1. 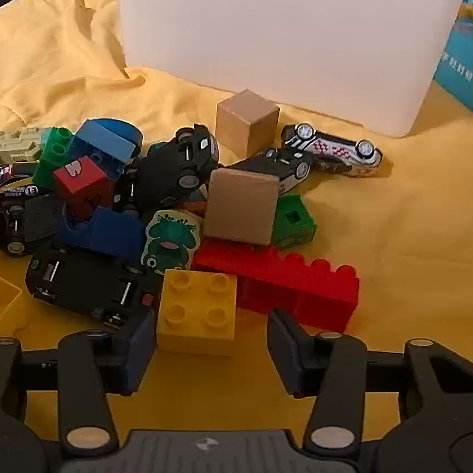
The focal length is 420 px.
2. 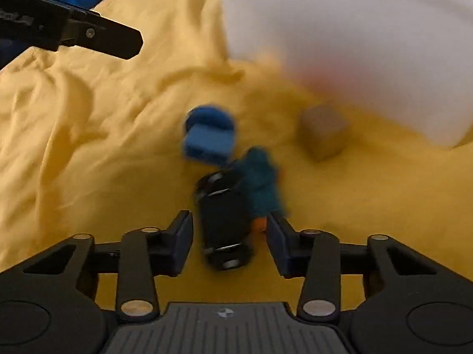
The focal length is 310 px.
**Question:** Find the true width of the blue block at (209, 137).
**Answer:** 0.037 meters

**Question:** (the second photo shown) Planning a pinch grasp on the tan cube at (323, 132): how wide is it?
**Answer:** 0.037 meters

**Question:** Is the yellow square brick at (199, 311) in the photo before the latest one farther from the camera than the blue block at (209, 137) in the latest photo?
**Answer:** Nope

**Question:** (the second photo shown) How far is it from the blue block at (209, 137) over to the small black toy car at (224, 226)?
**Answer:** 0.064 meters

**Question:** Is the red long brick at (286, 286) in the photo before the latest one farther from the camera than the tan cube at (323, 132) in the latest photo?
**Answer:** Nope

